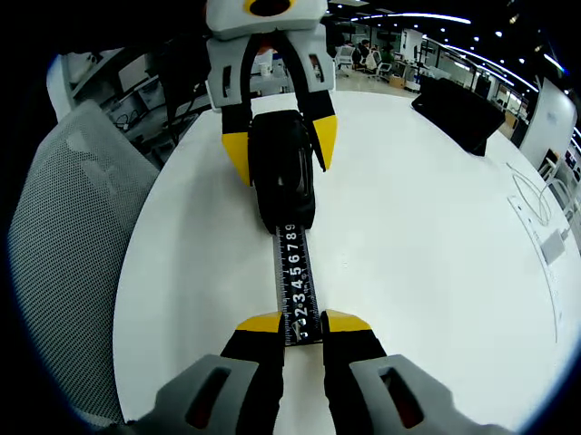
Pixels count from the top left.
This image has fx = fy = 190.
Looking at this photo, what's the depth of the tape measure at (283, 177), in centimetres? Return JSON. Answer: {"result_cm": 12.7}
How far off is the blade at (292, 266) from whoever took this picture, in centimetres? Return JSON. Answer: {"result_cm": 13.6}
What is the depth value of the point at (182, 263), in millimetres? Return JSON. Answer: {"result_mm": 152}
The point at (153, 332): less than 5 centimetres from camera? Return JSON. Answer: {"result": false}
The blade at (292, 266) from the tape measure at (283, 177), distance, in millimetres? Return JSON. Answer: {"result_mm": 63}
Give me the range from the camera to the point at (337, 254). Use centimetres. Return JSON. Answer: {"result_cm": 15.2}
